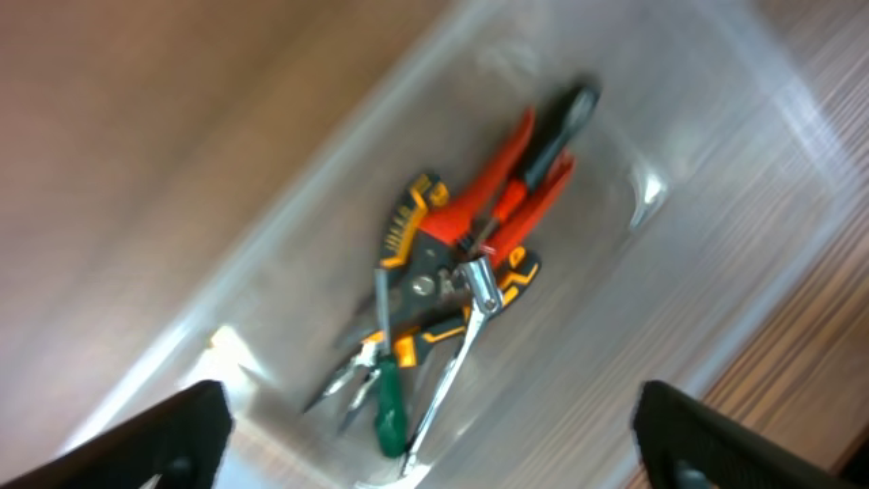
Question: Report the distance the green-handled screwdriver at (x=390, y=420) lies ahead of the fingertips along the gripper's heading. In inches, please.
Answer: 4.6 in

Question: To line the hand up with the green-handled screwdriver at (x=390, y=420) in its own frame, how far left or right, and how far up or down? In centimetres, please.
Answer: 2.6 cm to the left / 13.4 cm down

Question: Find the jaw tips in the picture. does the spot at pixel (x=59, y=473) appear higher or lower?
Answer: lower

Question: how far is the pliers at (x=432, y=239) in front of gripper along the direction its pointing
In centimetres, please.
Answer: 14.9 cm

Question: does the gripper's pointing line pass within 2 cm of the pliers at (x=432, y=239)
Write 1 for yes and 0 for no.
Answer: 0

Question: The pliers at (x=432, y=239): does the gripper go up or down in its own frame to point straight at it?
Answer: down

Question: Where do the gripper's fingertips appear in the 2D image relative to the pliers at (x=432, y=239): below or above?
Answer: below

